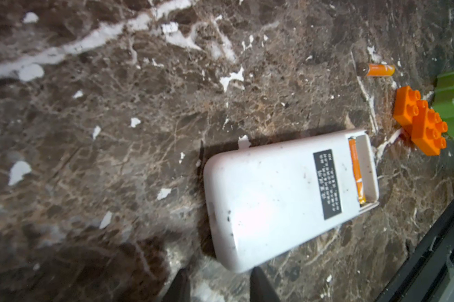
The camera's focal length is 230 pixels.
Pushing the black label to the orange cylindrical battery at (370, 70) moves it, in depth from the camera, farther
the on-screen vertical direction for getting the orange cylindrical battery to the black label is down
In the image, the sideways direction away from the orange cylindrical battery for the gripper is left.
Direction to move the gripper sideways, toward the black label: right.
